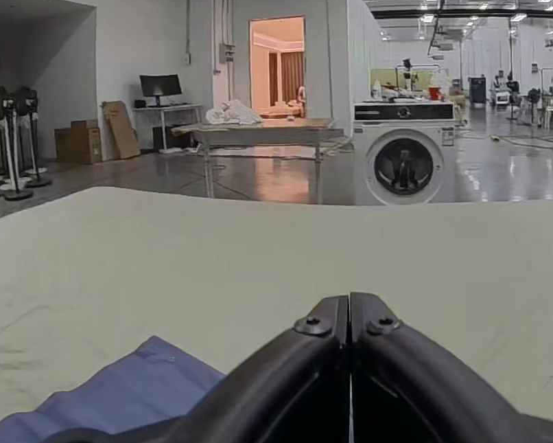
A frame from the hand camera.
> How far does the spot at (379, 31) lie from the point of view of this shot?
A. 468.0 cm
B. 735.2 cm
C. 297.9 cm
B
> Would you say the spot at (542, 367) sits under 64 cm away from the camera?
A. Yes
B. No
A
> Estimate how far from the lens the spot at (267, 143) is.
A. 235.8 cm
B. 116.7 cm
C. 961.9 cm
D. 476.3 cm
A
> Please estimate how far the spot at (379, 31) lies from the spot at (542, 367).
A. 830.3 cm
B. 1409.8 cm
A
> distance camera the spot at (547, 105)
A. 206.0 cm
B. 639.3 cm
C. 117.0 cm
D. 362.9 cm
B
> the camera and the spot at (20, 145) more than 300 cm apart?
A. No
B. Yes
B
